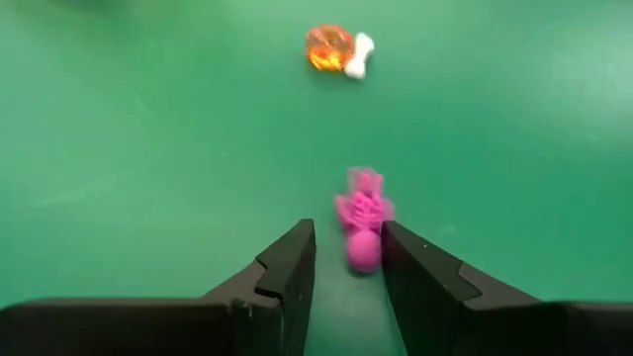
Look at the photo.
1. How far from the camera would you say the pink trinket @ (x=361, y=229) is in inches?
4.5
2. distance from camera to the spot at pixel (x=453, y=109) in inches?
5.6
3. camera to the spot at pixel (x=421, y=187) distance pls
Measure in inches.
4.9
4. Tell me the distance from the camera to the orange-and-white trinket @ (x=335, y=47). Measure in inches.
5.9
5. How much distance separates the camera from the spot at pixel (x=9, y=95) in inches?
6.0
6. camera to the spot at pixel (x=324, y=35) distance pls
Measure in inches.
6.1
